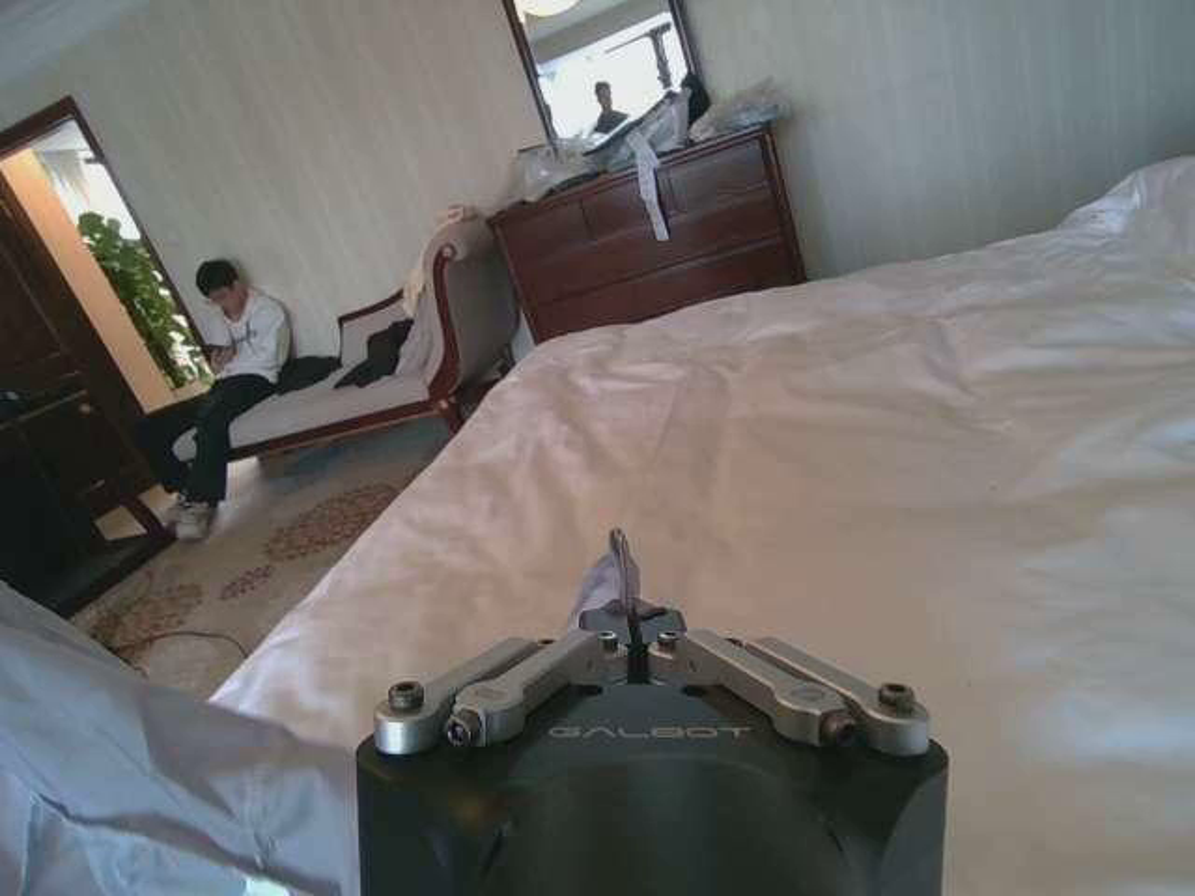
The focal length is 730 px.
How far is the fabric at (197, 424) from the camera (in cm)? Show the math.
Actual size ≈ 63.0 cm
Edges: (167, 490), (219, 380)
Size in pixels = √((219 - 167)² + (490 - 380)²) = 122 px
Distance from the camera = focal length · actual size / size in pixels = 730 · 63.0 / 122 = 377.0 cm
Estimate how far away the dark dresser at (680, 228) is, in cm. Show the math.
Actual size ≈ 114.8 cm
Edges: (511, 271), (788, 202)
Size in pixels = √((788 - 511)² + (271 - 202)²) = 285 px
Distance from the camera = focal length · actual size / size in pixels = 730 · 114.8 / 285 = 294.0 cm
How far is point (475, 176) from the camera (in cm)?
347.2
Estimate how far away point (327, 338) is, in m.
4.07
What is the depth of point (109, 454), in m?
3.58
